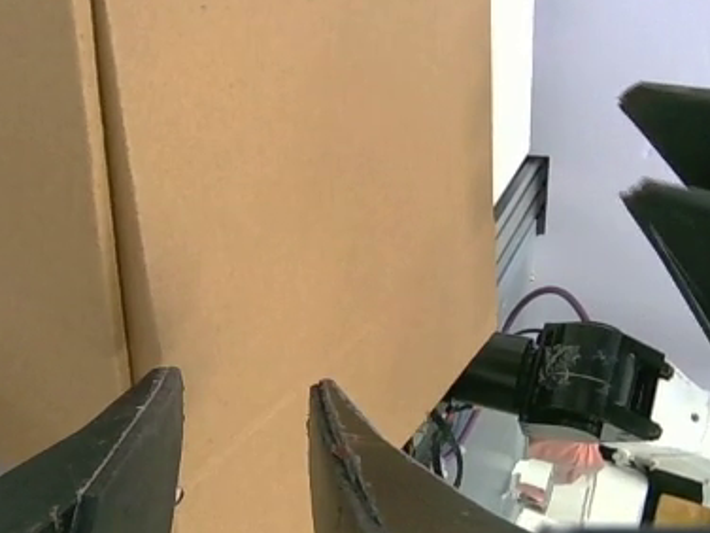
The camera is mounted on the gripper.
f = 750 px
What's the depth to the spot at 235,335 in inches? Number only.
7.7
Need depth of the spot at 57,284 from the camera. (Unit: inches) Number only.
6.5
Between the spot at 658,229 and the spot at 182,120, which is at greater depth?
spot at 658,229
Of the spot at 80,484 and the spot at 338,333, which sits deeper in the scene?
spot at 338,333
